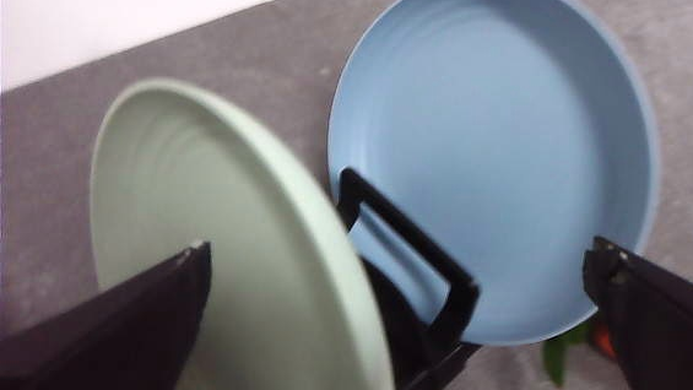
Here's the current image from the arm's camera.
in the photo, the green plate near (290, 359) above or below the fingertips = below
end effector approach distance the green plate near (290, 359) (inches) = 2.2
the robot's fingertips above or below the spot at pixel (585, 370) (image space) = above
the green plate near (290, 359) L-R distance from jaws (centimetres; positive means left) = 4.2
